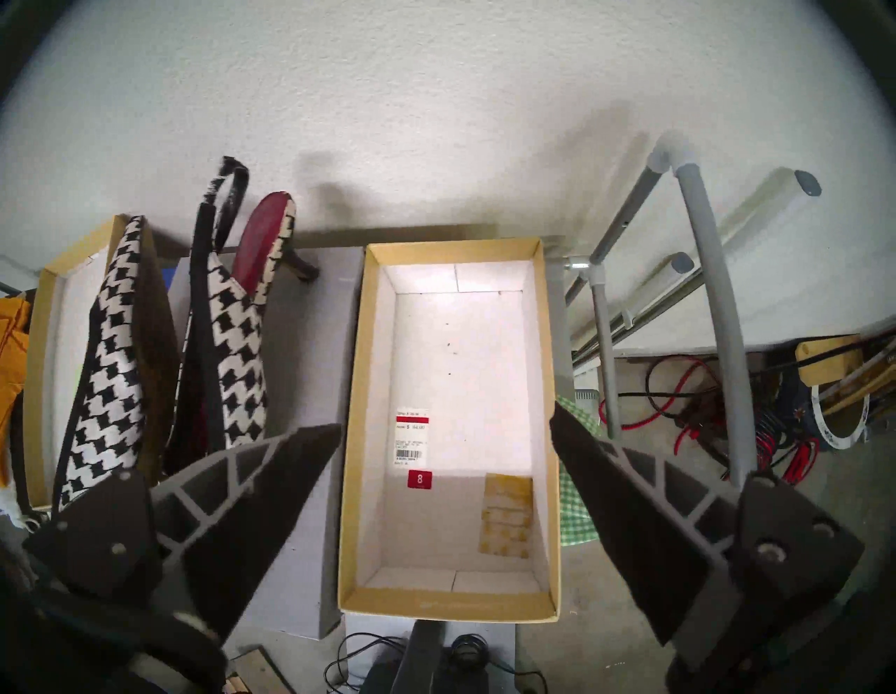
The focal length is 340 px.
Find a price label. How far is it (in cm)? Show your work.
Location: (412, 438)
Endpoints: (409, 468), (413, 408)
Span in the image = sqrt((413 - 409)^2 + (468 - 408)^2) = 60 px
True span: about 5.6 cm
Distance from the camera = focal length * true span / span in the image = 340 * 5.6 / 60 = 31.7 cm
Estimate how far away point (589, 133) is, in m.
0.231
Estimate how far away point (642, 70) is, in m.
0.175
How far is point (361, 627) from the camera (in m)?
0.973
